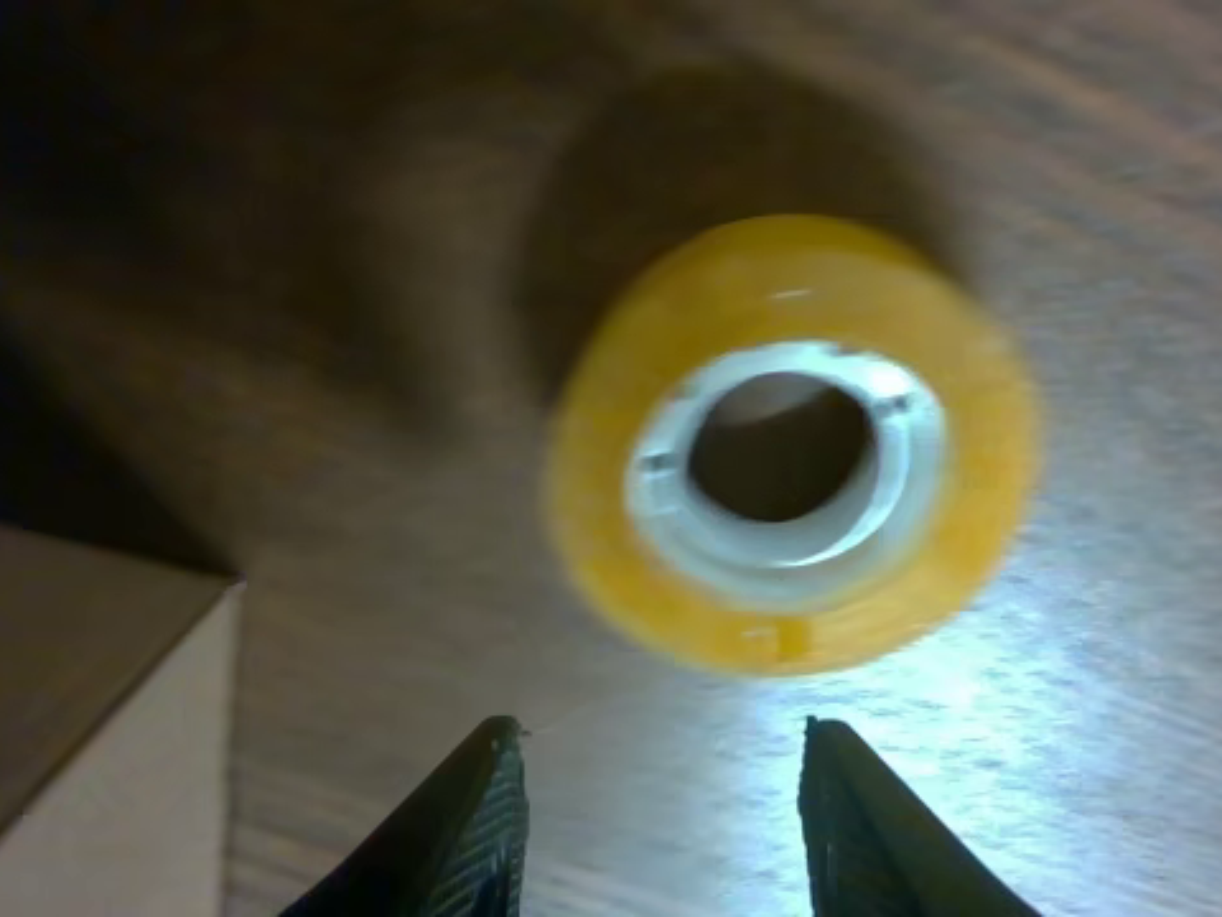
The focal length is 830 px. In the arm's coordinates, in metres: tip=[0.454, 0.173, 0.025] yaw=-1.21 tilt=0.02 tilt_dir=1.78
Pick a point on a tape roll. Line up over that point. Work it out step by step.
Tape roll: pixel (790, 294)
Going straight down, the gripper lands at: (670, 651)
Gap right in the image ≈ 0.014 m
Gap up in the image ≈ 0.048 m
Image right, in the arm's axes = (cos(yaw), sin(yaw)) = (cos(-1.21), sin(-1.21)) = (0.353, -0.936)
Image up, in the arm's axes = (-sin(yaw), cos(yaw)) = (0.936, 0.353)
Move = gap right × image right + gap up × image up = 0.014 × (0.353, -0.936) + 0.048 × (0.936, 0.353) = (0.050, 0.004) m
New position = tip + move = (0.454, 0.173) + (0.050, 0.004) = (0.504, 0.177) m
Length of the move = √(0.050² + 0.004²) = 0.050 m
Lined up before moving (within 0.02 m)? 0.050 ≥ 0.02, so no
